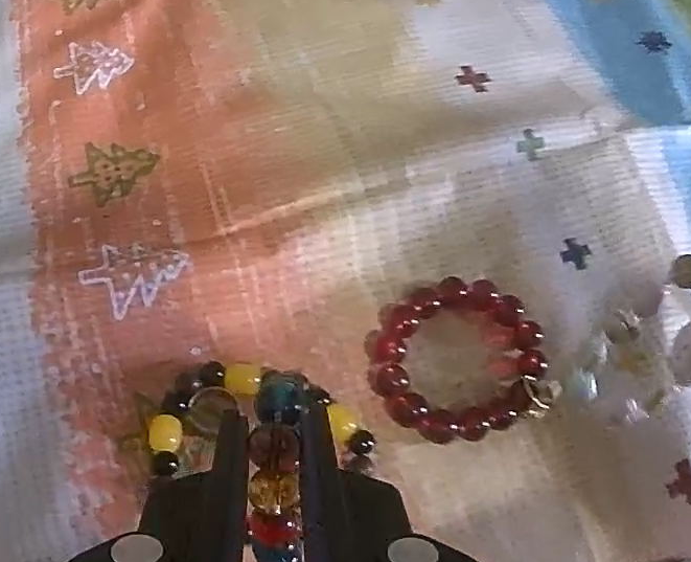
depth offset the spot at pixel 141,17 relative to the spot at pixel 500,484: 9 cm
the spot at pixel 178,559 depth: 8 cm
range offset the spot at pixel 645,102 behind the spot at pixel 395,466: 10 cm
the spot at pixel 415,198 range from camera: 28 cm
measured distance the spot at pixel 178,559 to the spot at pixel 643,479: 22 cm
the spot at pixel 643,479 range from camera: 24 cm
